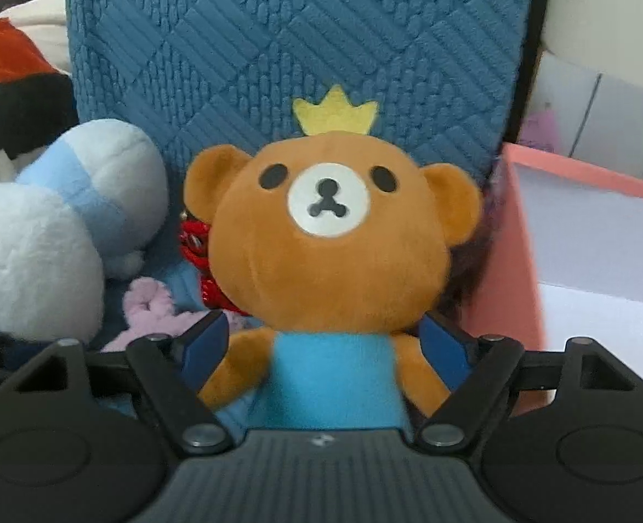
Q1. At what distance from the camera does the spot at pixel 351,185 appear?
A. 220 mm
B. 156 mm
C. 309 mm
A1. B

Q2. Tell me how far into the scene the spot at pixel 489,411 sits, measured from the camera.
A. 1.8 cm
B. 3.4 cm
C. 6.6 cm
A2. C

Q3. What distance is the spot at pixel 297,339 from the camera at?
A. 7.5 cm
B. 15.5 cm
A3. B

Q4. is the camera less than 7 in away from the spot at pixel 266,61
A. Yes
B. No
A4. B

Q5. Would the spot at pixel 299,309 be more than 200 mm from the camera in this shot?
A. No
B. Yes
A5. A

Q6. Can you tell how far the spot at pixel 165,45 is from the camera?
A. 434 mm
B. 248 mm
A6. B

